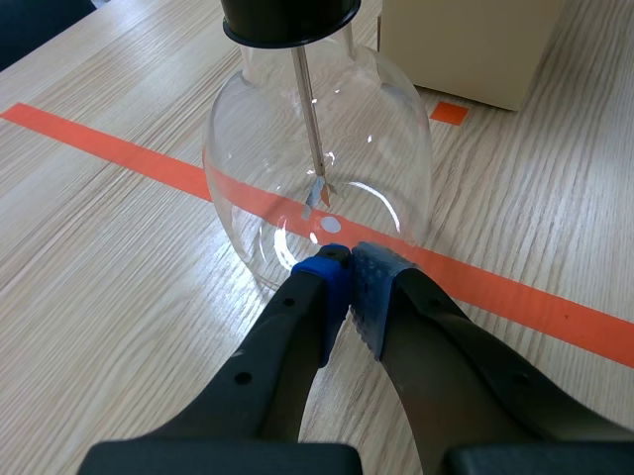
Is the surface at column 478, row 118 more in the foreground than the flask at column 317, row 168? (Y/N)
N

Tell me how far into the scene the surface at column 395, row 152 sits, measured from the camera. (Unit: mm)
It's about 143 millimeters away.

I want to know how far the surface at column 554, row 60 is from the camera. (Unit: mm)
268 millimeters from the camera.

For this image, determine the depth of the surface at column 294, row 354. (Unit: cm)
8.0 centimeters from the camera.

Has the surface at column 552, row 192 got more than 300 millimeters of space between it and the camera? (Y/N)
N

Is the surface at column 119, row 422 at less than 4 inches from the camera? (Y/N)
N

